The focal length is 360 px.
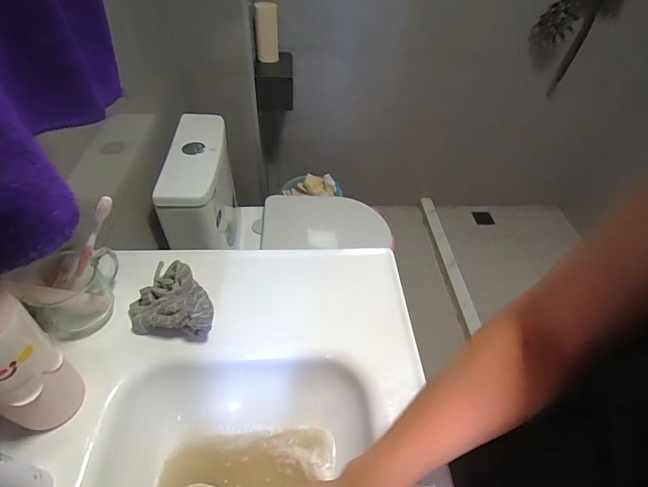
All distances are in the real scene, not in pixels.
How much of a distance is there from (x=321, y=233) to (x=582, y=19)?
1.08m

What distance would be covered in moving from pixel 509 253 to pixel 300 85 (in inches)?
51.32

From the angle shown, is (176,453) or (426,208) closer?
(176,453)

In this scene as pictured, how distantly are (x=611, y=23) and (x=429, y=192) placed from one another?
880 mm

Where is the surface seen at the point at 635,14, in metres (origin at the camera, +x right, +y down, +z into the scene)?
(1.016, -0.745, 1.190)

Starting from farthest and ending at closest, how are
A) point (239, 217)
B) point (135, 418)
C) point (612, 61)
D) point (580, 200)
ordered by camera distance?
point (580, 200), point (612, 61), point (239, 217), point (135, 418)

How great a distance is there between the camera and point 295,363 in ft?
1.64

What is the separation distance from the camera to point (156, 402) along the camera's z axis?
476 millimetres

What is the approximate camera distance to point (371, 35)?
147.7 cm

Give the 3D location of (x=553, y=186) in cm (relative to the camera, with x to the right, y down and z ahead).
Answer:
(113.7, -28.2, 180.8)

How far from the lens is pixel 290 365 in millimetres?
501

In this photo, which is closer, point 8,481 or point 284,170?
point 8,481

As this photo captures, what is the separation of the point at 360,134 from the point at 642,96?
113.8cm

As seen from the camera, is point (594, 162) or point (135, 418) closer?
point (135, 418)

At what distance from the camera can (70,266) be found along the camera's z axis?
18.60 inches

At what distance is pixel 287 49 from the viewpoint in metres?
1.14

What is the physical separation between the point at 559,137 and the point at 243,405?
176.6 centimetres

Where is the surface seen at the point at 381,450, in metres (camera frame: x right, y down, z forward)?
(0.050, 0.178, 0.313)

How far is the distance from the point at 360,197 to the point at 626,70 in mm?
1125

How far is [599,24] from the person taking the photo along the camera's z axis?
119.4 cm

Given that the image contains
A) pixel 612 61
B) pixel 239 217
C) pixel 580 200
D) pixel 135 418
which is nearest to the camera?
pixel 135 418

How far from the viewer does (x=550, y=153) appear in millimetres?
1692

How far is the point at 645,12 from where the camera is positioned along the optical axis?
118.8cm
